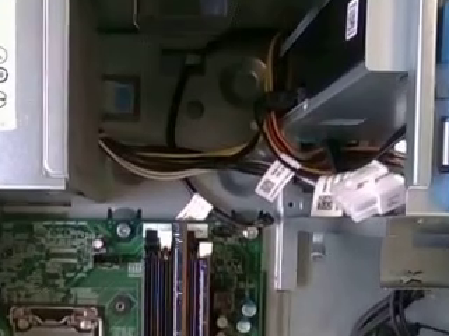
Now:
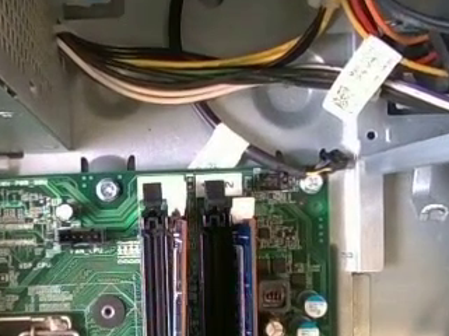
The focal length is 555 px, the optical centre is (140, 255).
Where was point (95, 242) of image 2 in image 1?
[115, 263]
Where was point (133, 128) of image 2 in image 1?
[141, 190]
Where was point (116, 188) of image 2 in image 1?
[129, 229]
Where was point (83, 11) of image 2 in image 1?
[114, 116]
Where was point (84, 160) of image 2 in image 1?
[110, 210]
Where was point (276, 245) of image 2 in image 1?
[227, 270]
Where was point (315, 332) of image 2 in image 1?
[248, 325]
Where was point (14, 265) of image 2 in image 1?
[63, 274]
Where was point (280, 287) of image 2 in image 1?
[228, 296]
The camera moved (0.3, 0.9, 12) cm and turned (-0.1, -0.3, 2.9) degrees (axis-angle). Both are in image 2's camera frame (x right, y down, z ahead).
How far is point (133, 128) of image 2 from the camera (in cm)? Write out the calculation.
Same point in image 1: (141, 190)
Lens distortion: small
Without the rotation = (141, 190) rotated by (0.1, 0.3, -2.9) degrees = (141, 189)
Disparity in y = 189 - 128 = 61 px
Pixels from centre = 189 - 255 = -66 px
Depth = (focal length · move down - pixels from centre · move ahead) / disparity = (555 · 0.9 - (-66) · 12) / 61 = (499.5 - (-792)) / 61 = 1291.5 / 61 = 21.2 cm
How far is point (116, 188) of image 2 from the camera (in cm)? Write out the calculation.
Same point in image 1: (129, 229)
Lens distortion: small
Without the rotation = (129, 229) rotated by (0.1, 0.3, -2.9) degrees = (131, 229)
Disparity in y = 229 - 188 = 41 px
Pixels from centre = 229 - 255 = -26 px
Depth = (focal length · move down - pixels from centre · move ahead) / disparity = (555 · 0.9 - (-26) · 12) / 41 = (499.5 - (-312)) / 41 = 811.5 / 41 = 19.8 cm
